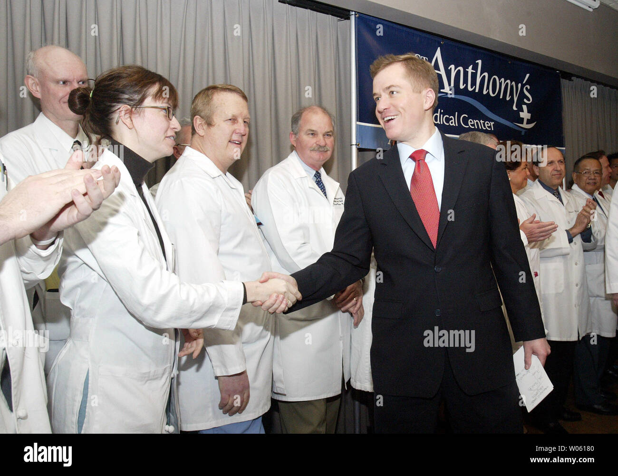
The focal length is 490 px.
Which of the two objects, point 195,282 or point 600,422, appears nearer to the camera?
point 195,282

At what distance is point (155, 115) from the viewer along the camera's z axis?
1679mm

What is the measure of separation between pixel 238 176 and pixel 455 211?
1818 mm

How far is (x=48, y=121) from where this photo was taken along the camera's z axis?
2.10 meters

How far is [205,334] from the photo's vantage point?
75.4 inches

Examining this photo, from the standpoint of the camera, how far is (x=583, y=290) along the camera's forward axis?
3.74m

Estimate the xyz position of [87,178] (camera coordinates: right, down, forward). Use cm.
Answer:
(-50, -14, 112)

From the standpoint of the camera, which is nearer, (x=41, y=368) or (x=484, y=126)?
(x=41, y=368)

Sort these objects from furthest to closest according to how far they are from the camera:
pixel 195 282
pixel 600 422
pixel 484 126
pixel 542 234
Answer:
pixel 484 126 > pixel 600 422 > pixel 542 234 > pixel 195 282

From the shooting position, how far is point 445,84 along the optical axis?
4.15 meters

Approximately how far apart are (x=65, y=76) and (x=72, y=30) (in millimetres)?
550

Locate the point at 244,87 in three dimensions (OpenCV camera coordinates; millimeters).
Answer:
(-416, -974, 3191)

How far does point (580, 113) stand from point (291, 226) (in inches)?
199

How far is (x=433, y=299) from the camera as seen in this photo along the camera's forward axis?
5.38 feet

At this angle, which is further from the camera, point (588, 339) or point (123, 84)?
point (588, 339)

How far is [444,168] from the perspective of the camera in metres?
1.73

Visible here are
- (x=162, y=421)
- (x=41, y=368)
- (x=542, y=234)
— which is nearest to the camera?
(x=41, y=368)

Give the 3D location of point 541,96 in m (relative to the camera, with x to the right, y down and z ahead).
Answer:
(2.45, -1.49, 5.21)

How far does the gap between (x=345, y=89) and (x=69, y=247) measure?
2.69m

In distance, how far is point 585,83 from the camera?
19.8ft

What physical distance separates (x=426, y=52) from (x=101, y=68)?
8.39ft

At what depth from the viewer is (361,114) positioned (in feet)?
11.6
